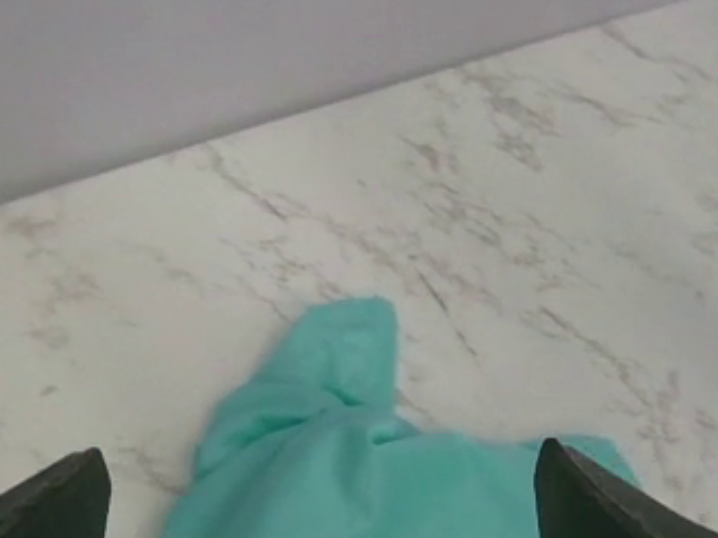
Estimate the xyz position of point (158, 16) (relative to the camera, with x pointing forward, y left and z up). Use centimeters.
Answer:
(63.1, 14.2, 17.7)

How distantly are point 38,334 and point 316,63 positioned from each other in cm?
31.8

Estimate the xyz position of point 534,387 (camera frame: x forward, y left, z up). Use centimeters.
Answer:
(65.1, -13.1, -9.0)

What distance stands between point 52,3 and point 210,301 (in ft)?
0.757

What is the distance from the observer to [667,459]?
0.632 metres

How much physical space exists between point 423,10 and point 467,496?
0.413 m

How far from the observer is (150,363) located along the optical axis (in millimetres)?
623

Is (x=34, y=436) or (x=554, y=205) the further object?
(x=554, y=205)

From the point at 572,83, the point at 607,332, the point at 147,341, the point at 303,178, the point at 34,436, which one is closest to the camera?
the point at 34,436

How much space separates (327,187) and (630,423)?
304mm

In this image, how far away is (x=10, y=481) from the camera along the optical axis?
0.560 m

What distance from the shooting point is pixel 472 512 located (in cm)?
56.6

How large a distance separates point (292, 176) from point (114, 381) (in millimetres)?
233

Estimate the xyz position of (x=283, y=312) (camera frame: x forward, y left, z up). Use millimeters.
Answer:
(661, 58, -34)

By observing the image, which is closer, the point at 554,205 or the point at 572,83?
the point at 554,205

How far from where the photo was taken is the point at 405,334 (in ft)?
2.179

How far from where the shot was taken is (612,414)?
0.647 metres

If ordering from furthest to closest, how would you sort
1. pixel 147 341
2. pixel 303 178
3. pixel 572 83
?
1. pixel 572 83
2. pixel 303 178
3. pixel 147 341

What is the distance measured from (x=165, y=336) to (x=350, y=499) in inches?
8.21

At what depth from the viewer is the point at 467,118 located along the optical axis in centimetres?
80.0

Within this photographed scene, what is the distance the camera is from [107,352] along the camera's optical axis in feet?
2.044

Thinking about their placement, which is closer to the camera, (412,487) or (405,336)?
(412,487)

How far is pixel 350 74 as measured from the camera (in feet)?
2.550
